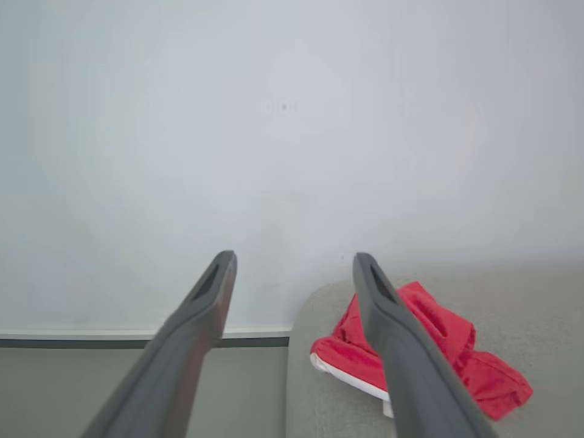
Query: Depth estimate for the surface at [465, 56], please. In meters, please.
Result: 0.437 m.
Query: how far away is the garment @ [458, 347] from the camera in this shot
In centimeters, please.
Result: 29.1 cm.
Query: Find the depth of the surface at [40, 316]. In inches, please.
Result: 28.1 in.
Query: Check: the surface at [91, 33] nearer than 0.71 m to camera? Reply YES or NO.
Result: YES.
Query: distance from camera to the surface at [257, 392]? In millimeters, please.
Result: 668 mm.
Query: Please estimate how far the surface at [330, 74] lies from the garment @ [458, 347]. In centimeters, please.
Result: 40.2 cm.
